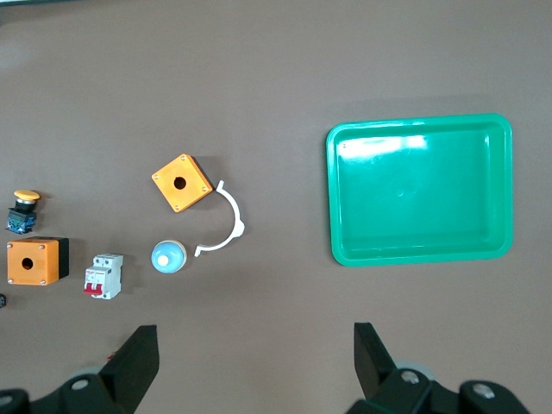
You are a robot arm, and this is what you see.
Compared to 10 centimetres, is the circuit breaker wider? (Y/N)
N

From the camera, how far is the circuit breaker? Spell it out.
fifty-nine centimetres

